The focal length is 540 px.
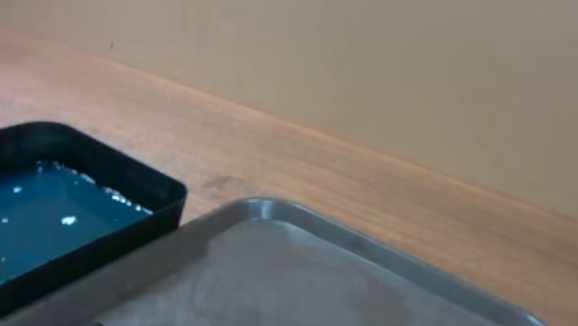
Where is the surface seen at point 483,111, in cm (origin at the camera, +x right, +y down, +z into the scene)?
(22.1, -5.9, 58.1)

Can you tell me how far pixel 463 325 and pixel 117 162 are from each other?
0.313 metres

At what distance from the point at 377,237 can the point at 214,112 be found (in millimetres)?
307

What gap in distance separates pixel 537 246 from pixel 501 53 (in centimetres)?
20.9

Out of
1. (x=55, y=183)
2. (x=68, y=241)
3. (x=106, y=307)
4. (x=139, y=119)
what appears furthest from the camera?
(x=139, y=119)

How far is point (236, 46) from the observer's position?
718 millimetres

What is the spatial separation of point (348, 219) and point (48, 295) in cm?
25.4

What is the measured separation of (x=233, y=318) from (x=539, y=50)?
406 millimetres

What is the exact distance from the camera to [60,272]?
0.358 metres

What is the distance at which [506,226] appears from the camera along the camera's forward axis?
532 mm

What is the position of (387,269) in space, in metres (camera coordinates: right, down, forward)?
(0.082, 0.088, 0.435)

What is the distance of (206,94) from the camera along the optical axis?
0.758 metres

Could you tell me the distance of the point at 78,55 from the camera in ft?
2.730

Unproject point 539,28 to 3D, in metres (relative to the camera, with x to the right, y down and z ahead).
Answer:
(0.261, -0.140, 0.522)

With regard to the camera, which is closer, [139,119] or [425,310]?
[425,310]

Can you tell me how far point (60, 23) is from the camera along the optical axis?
0.862 meters

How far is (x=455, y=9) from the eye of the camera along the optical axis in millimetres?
559

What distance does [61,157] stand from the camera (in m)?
0.519

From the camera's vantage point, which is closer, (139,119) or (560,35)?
(560,35)

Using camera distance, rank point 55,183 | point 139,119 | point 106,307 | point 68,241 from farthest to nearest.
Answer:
point 139,119 > point 55,183 > point 68,241 > point 106,307

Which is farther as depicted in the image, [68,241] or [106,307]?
[68,241]

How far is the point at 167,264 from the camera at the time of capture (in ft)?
1.349

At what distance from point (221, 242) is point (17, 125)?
0.208m
